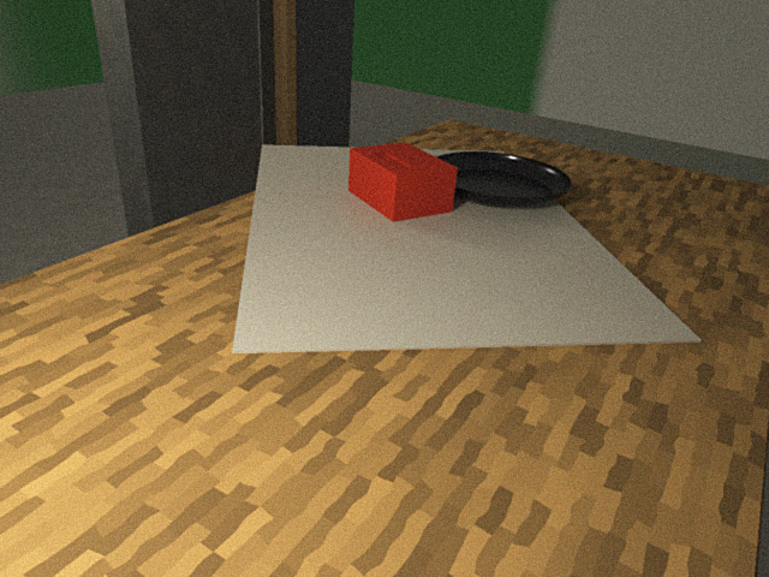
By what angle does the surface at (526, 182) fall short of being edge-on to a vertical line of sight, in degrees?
88
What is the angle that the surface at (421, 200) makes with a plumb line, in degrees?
0
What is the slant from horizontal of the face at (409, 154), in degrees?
0
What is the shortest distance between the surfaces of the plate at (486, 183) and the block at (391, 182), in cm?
1.0
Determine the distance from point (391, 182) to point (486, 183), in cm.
20.6
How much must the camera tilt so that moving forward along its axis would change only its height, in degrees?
61
